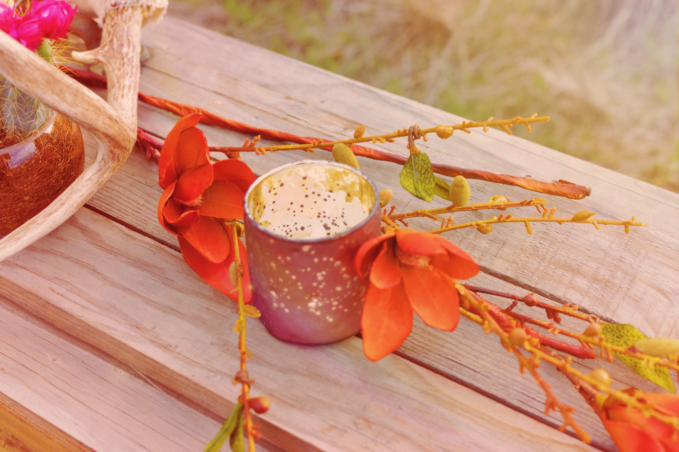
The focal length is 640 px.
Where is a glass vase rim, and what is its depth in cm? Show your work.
Pixel: (309, 239)
Edge pixels: (243, 208), (379, 198)
Span in the image = sqrt((379 - 243)^2 + (208 - 198)^2) = 136 px
Real span: about 6.6 cm
Depth = focal length * real span / span in the image = 640 * 6.6 / 136 = 31.1 cm
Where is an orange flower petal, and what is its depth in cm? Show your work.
Pixel: (385, 321)
Edge pixels: (377, 360), (392, 287)
Span in the image = sqrt((392 - 377)^2 + (360 - 287)^2) = 75 px
Real span: about 3.6 cm
Depth = focal length * real span / span in the image = 640 * 3.6 / 75 = 30.7 cm
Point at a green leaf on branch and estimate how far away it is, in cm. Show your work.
Pixel: (636, 363)
Edge pixels: (606, 323), (671, 391)
Span in the image = sqrt((671 - 606)^2 + (391 - 323)^2) = 94 px
Real span: about 4.7 cm
Depth = focal length * real span / span in the image = 640 * 4.7 / 94 = 32.0 cm
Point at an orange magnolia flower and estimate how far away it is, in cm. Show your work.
Pixel: (203, 204)
Edge pixels: (181, 119), (231, 297)
Span in the image = sqrt((231 - 181)^2 + (297 - 119)^2) = 185 px
Real span: about 10.4 cm
Depth = focal length * real span / span in the image = 640 * 10.4 / 185 = 36.0 cm
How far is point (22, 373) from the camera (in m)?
0.379
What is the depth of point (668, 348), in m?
0.298
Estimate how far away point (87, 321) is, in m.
0.370
